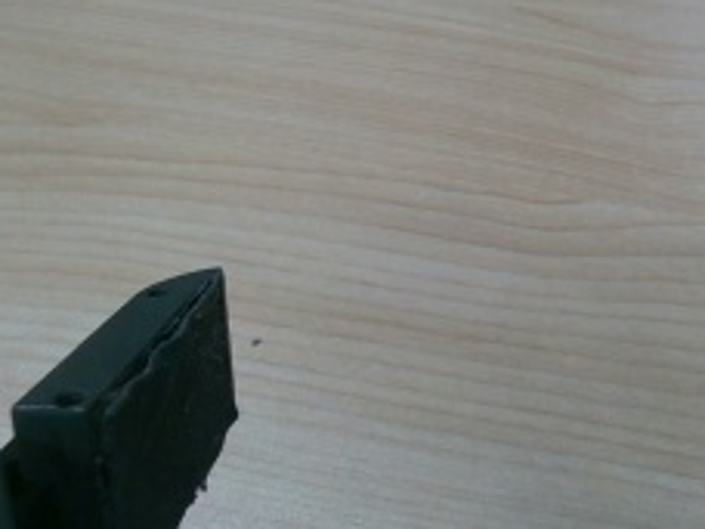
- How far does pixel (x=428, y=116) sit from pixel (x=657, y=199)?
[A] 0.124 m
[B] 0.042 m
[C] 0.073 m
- [C] 0.073 m
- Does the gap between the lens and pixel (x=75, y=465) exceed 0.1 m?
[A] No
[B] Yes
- [A] No
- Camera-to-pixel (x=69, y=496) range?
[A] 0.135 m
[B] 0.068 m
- [B] 0.068 m
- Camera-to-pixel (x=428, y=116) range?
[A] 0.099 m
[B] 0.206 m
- [B] 0.206 m
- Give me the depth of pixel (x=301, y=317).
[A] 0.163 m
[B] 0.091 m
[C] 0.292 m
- [A] 0.163 m
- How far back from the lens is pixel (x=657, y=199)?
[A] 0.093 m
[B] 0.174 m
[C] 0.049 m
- [B] 0.174 m
